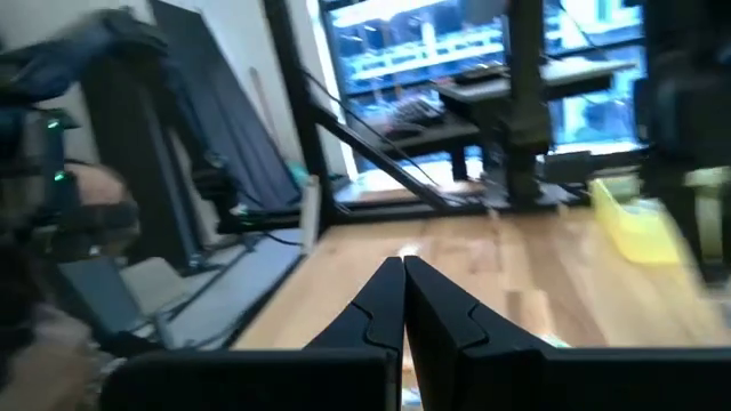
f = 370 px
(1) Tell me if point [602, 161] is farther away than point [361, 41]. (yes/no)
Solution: No.
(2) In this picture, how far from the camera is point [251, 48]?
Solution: 10.7 ft.
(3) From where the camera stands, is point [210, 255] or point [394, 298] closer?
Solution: Point [394, 298].
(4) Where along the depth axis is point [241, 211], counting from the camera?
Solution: 2.7 ft.
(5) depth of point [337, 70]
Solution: 12.1 ft.
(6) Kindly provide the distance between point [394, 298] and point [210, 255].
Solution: 10.0 ft.
